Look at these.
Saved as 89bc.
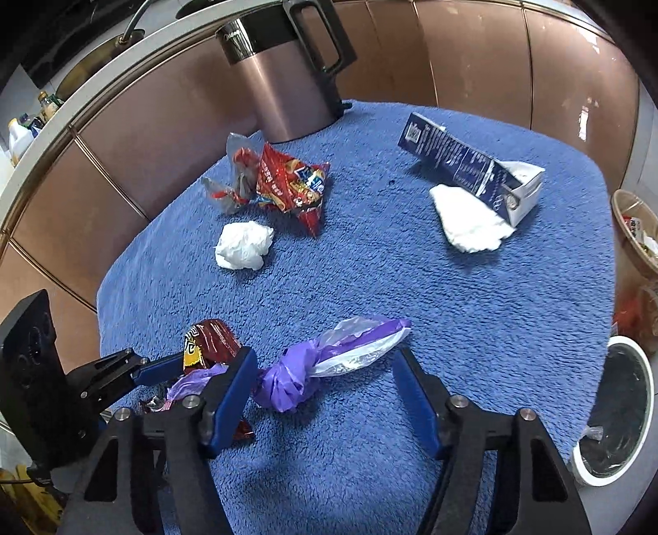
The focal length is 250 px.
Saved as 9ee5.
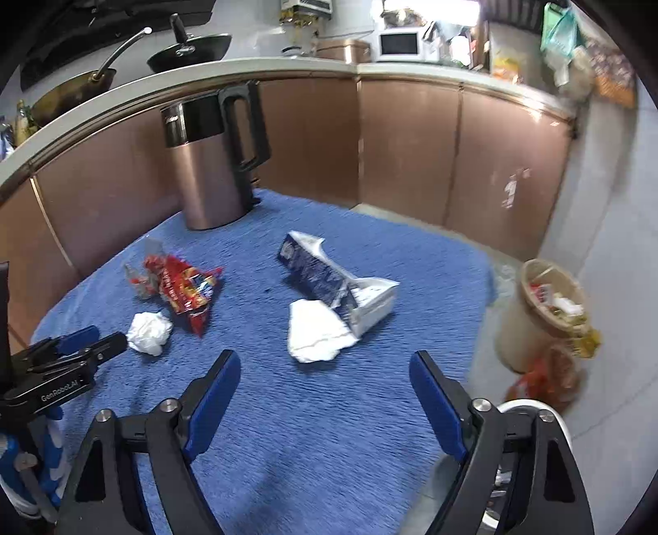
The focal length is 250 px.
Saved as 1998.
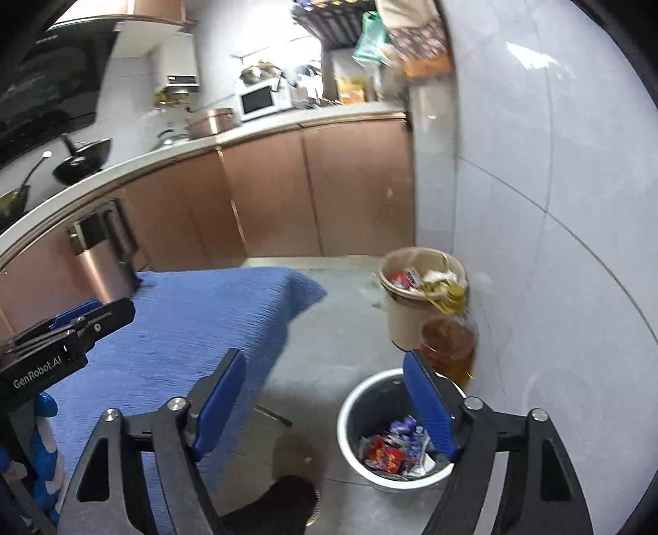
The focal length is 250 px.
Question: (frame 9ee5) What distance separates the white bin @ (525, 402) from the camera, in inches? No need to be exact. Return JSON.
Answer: {"estimate_in": 12}

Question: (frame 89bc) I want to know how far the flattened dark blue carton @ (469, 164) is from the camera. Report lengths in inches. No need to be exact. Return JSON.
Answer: {"estimate_in": 6}

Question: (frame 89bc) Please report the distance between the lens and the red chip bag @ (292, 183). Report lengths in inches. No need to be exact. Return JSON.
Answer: {"estimate_in": 8}

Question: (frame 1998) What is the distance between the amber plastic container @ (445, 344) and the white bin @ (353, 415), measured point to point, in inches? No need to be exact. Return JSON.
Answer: {"estimate_in": 12}

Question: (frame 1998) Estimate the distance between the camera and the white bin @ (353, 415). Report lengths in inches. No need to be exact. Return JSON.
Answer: {"estimate_in": 17}

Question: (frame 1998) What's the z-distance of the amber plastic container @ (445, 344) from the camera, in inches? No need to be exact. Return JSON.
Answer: {"estimate_in": 23}

